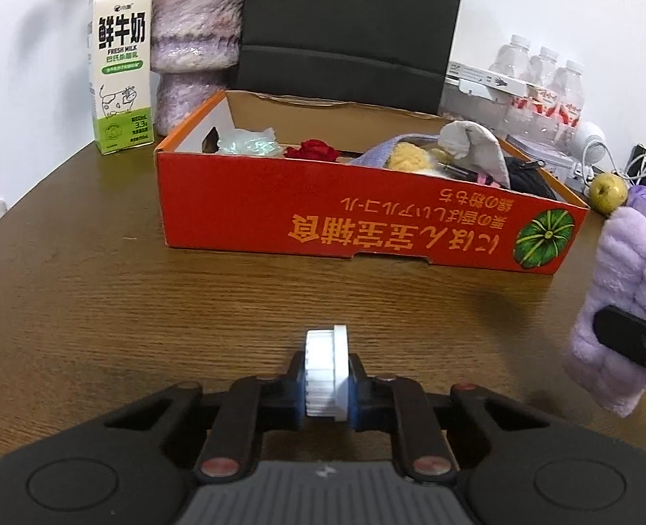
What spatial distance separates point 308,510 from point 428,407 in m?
0.04

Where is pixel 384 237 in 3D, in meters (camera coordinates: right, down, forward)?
(0.041, -0.017, 0.240)

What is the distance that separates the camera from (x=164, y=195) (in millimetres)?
209

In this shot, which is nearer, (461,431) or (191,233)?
(461,431)

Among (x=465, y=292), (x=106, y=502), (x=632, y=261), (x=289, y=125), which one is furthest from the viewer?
(x=289, y=125)

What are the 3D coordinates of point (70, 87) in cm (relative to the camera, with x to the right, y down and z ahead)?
(-43.0, -30.1, 45.2)

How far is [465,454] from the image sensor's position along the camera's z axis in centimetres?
7.5

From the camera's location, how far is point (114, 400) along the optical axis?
13.9 centimetres

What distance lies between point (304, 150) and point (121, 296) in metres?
0.20

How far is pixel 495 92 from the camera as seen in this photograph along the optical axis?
400mm

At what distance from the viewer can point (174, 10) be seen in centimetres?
31.7

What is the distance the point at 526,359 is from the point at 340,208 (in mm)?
151

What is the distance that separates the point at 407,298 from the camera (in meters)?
0.23

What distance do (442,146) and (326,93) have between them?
0.623 feet

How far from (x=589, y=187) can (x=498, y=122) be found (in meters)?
0.20

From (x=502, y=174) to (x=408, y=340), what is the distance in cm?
15.7

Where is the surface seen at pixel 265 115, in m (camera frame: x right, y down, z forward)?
(-0.067, -0.172, 0.394)

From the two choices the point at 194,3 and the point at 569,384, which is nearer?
the point at 569,384

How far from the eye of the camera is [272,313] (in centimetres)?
20.1

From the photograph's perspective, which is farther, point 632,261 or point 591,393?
point 591,393

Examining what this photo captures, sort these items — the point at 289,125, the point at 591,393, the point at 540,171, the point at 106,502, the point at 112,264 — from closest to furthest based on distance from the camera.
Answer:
1. the point at 106,502
2. the point at 591,393
3. the point at 112,264
4. the point at 540,171
5. the point at 289,125

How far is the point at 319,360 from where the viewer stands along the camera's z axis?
131 millimetres

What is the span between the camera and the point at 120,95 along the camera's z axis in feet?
1.13
